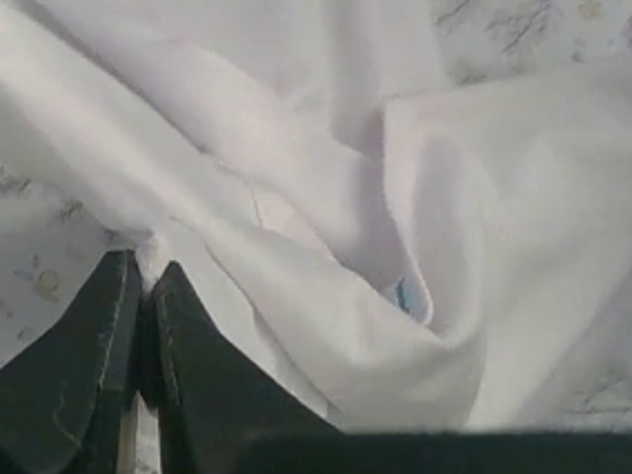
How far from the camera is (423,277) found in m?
0.337

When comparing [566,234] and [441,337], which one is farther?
[566,234]

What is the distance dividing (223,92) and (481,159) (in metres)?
0.103

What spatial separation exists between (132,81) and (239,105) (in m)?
0.043

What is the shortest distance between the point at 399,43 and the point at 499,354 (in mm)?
134

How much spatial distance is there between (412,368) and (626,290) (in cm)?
11.1

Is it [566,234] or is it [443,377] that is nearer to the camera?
[443,377]

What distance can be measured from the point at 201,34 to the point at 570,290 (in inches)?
6.94

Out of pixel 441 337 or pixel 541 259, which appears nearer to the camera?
pixel 441 337

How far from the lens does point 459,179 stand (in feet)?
1.125

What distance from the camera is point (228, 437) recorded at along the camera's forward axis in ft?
0.250

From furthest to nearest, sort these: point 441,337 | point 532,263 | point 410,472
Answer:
point 532,263
point 441,337
point 410,472

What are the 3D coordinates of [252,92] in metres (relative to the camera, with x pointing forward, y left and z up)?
(0.346, 0.025, 0.057)

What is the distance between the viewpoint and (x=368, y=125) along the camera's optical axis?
36.7cm

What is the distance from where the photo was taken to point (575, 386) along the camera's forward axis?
0.378 metres

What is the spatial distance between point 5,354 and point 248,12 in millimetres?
169

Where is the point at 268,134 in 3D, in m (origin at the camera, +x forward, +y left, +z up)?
(0.341, 0.019, 0.040)

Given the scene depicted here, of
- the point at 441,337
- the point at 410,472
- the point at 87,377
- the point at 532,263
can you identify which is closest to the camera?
the point at 410,472

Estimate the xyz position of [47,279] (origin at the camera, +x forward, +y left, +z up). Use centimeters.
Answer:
(31.7, 10.0, -1.6)

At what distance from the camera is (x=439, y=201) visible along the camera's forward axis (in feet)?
1.122

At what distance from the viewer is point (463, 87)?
0.380 meters

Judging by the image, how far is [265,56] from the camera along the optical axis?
0.360 meters

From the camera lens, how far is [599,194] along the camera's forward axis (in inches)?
14.29
